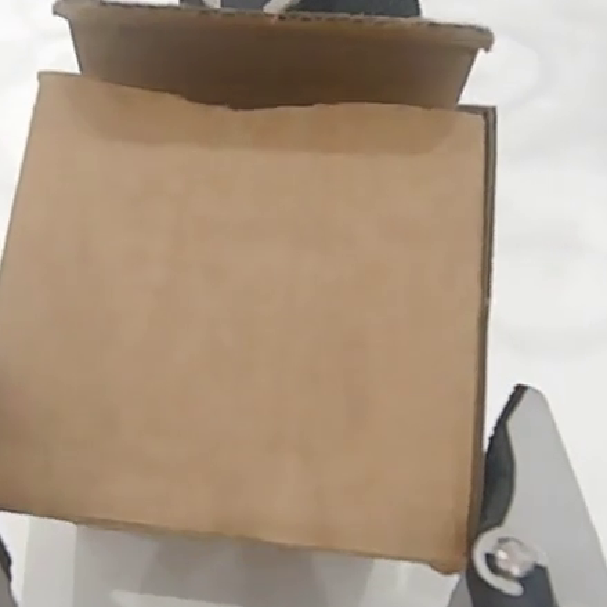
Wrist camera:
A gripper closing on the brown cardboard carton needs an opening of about 0.082 m.
